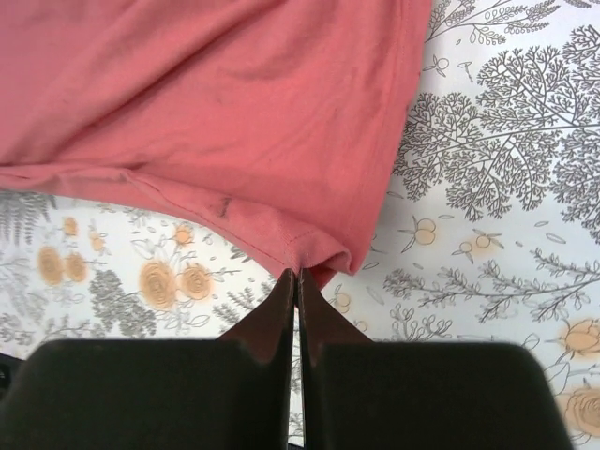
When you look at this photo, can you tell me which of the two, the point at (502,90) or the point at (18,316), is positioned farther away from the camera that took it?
As for the point at (502,90) and the point at (18,316), the farther away is the point at (18,316).
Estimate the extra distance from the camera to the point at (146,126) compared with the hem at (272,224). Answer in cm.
The point at (146,126) sits deeper in the scene than the hem at (272,224), by 6.7 cm.
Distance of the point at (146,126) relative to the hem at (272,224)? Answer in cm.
The hem at (272,224) and the point at (146,126) sit about 14.3 cm from each other.
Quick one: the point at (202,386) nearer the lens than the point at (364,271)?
Yes
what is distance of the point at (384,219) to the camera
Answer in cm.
Looking through the camera, the point at (384,219) is about 21.7 cm away.
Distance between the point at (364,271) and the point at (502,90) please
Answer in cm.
The point at (502,90) lies at a distance from the point at (364,271) of about 12.2 cm.
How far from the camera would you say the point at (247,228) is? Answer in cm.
The distance from the camera to the point at (247,228) is 22.3 cm.
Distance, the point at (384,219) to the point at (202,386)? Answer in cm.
The straight-line distance between the point at (384,219) and the point at (202,386) is 19.6 cm.
